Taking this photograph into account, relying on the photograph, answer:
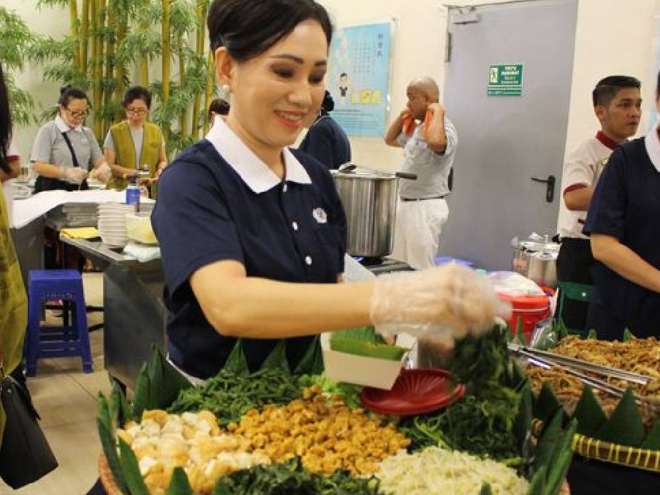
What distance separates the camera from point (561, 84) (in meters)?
4.71

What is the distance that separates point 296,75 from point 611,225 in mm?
1320

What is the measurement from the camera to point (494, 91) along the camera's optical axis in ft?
16.8

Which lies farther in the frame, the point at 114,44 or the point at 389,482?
the point at 114,44

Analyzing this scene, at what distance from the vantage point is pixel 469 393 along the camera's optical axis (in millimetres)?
1186

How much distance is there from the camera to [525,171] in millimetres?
4977

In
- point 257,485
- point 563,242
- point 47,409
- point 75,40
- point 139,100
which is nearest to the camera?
point 257,485

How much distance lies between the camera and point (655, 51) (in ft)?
13.0

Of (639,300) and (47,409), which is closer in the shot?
(639,300)

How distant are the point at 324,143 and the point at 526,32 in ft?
5.46

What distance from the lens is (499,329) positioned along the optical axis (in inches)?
46.9

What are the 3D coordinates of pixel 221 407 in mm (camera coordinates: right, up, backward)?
(-176, -261, -1166)

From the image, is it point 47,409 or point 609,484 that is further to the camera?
point 47,409

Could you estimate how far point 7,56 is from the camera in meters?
6.32

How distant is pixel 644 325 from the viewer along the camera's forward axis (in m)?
2.23

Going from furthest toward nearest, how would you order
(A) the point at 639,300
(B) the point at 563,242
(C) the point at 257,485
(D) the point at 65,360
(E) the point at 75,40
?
(E) the point at 75,40
(D) the point at 65,360
(B) the point at 563,242
(A) the point at 639,300
(C) the point at 257,485

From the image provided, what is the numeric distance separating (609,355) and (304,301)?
0.92m

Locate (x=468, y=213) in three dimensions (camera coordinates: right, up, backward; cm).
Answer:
(106, 26, -543)

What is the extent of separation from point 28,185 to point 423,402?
4.77 meters

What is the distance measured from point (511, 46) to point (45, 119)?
4.93m

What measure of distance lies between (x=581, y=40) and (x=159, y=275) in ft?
9.51

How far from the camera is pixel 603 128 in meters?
3.18

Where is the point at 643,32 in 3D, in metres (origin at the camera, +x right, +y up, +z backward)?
(1.79, 1.23, -4.03)
